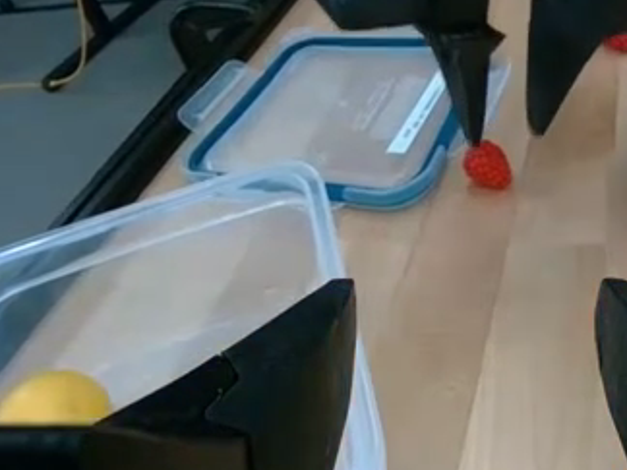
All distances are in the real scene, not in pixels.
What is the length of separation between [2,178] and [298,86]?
2.141m

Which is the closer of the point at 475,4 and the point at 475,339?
the point at 475,4

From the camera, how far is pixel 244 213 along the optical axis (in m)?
0.290

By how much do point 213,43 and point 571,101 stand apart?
29.7 cm

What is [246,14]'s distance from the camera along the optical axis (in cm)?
52.3

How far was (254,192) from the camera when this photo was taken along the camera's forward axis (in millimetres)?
283

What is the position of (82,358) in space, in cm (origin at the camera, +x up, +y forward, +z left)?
(-6.0, 33.3, 11.0)

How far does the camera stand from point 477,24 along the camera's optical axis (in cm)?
24.4

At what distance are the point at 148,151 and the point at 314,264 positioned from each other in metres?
0.159

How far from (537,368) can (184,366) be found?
0.161 m

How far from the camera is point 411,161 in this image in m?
0.351

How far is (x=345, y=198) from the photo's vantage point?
351mm

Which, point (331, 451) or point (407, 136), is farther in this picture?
point (407, 136)

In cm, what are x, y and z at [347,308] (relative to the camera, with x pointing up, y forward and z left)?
(-1.1, 9.5, -0.5)

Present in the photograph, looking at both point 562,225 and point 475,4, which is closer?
point 475,4

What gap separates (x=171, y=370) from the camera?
31.0cm

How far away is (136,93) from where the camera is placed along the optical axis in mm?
2503
